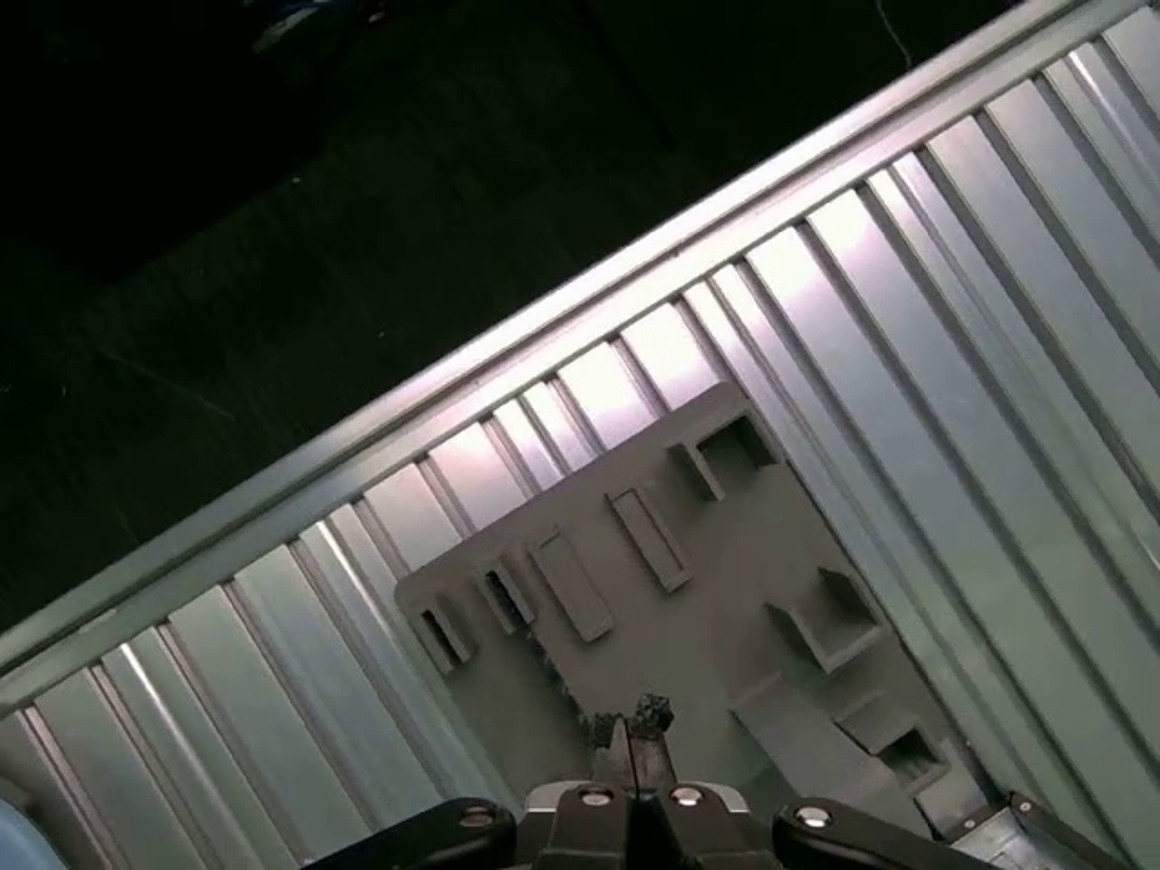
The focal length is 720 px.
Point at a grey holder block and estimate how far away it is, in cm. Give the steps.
Pixel: (831, 624)
Endpoints: (796, 642), (861, 596)
Size in the image = sqrt((861 - 796)^2 + (642 - 596)^2) = 80 px
Real size: about 3.9 cm
Distance = focal length * real size / size in the image = 720 * 3.9 / 80 = 35.1 cm
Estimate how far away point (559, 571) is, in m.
0.36
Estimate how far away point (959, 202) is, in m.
0.39
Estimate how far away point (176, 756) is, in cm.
36.3
